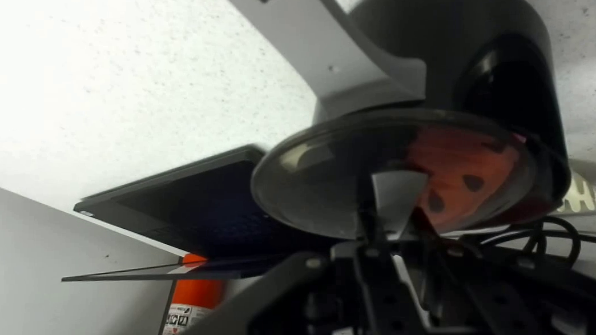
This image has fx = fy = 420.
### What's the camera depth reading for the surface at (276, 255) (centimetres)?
The surface at (276, 255) is at a depth of 58.9 cm.

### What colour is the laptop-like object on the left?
It's black.

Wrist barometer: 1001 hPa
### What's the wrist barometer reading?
The wrist barometer reads 1001 hPa.

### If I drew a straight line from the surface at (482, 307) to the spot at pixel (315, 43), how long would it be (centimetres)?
The spot at pixel (315, 43) lies at a distance from the surface at (482, 307) of about 7.8 cm.

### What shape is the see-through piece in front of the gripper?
It's round, and looks like an oval from this angle.

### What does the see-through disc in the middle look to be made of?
Clear glass or plastic

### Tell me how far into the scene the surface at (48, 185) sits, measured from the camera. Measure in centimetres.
The camera is separated from the surface at (48, 185) by 55.3 cm.

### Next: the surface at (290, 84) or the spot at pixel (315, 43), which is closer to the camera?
Comparing the surface at (290, 84) and the spot at pixel (315, 43), the smaller distance from the camera belongs to the spot at pixel (315, 43).

